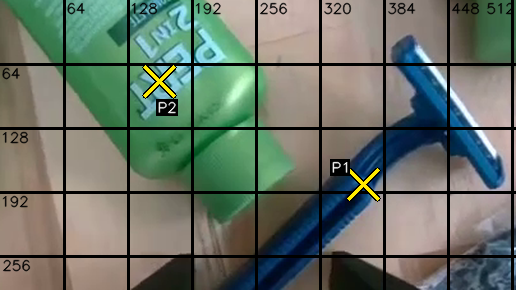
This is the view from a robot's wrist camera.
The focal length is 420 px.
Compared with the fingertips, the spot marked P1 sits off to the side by 2 centimeters to the right.
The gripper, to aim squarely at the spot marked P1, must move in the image up.
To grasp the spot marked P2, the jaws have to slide left.
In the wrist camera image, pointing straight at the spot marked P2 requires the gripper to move up.
